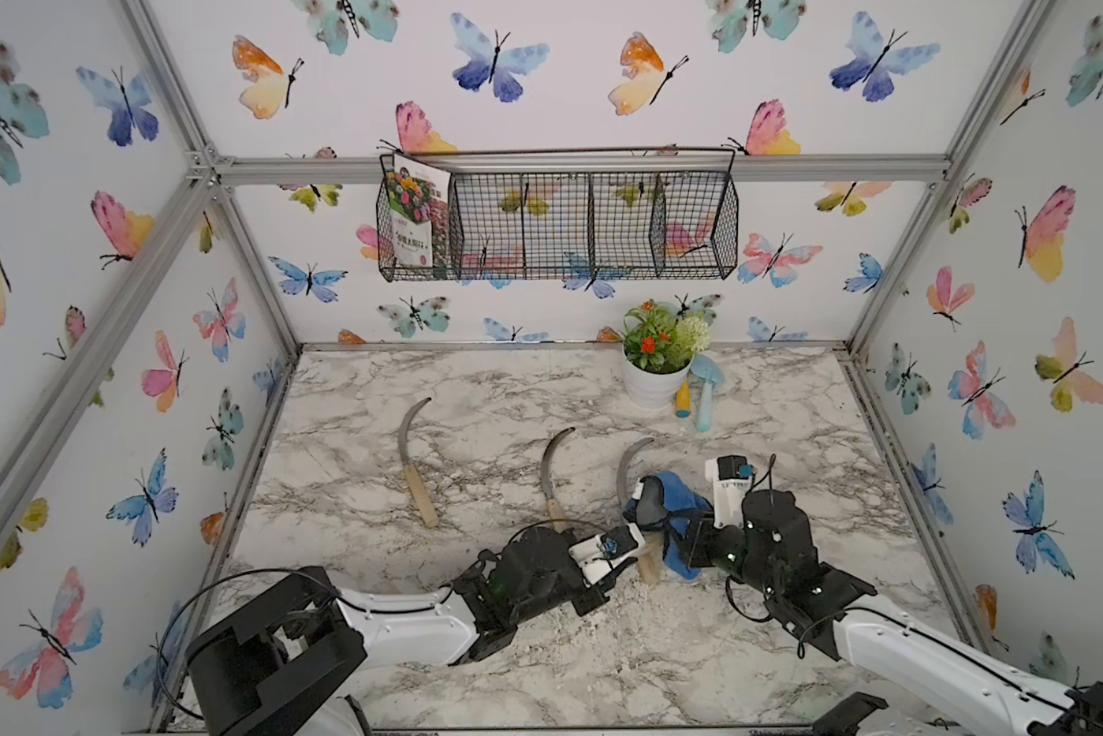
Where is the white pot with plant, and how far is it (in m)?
(659, 349), 1.027 m
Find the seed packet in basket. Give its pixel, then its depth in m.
(414, 190), 0.894 m
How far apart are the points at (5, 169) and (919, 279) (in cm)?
132.8
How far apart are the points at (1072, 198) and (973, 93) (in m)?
0.241
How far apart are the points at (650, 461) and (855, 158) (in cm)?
59.6
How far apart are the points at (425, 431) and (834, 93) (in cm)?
85.8
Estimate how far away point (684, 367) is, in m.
1.049
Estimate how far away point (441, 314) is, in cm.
121.9
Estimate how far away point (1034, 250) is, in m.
0.813
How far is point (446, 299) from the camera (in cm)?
119.7
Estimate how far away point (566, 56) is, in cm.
85.2
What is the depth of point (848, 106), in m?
0.895
